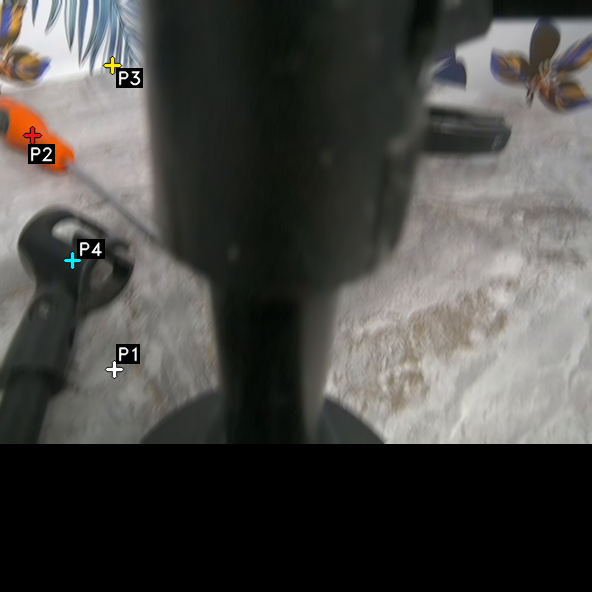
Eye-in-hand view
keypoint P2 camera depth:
0.277 m.
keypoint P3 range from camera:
0.504 m.
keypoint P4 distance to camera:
0.165 m.
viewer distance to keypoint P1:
0.162 m.
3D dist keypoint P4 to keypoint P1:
0.051 m.
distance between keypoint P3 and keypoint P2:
0.274 m.
